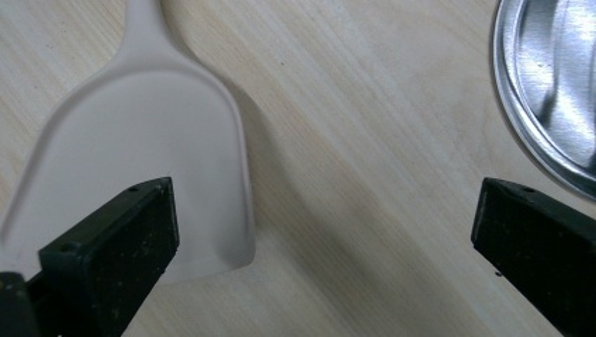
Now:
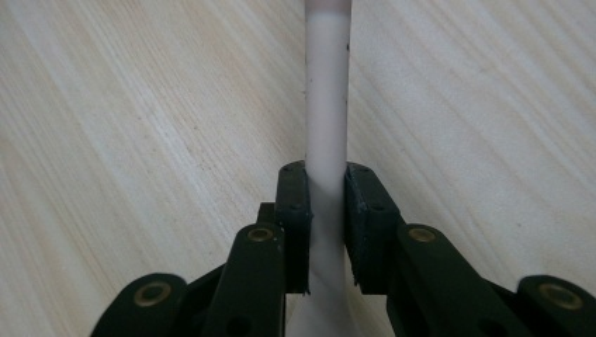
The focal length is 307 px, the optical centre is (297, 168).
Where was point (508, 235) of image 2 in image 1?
out of view
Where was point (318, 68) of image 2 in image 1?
out of view
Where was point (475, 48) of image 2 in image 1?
out of view
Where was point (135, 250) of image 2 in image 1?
out of view
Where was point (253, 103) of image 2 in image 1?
out of view
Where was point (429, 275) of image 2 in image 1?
on the gripper
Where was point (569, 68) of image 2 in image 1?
out of view
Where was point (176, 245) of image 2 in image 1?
[30, 19]
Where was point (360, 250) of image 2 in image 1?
on the gripper
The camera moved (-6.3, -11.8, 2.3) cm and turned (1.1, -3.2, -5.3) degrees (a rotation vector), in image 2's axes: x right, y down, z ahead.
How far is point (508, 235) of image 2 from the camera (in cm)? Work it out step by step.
Same point in image 1: out of view, so can't triangulate
Estimated depth ≈ 12.4 cm
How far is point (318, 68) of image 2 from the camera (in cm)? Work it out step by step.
Same point in image 1: out of view, so can't triangulate
Estimated depth ≈ 8.3 cm
